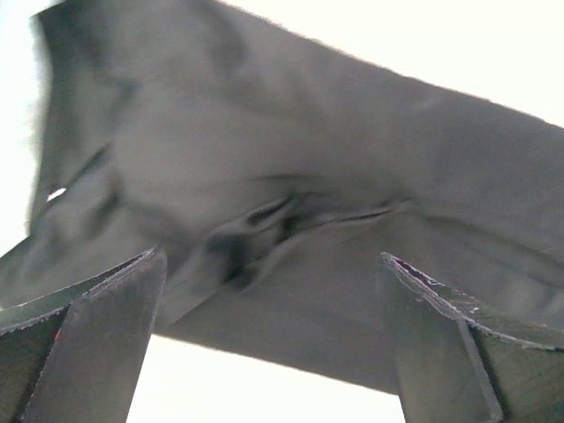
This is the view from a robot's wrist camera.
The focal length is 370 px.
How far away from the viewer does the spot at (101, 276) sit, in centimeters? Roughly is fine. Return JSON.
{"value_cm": 11}
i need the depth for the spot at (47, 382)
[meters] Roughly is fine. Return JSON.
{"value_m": 0.08}
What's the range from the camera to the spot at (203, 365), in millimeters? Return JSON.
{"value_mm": 254}
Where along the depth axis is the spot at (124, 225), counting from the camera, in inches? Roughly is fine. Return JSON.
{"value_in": 9}
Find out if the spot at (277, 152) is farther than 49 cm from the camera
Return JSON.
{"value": false}
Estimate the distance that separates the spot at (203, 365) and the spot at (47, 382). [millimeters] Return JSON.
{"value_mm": 192}
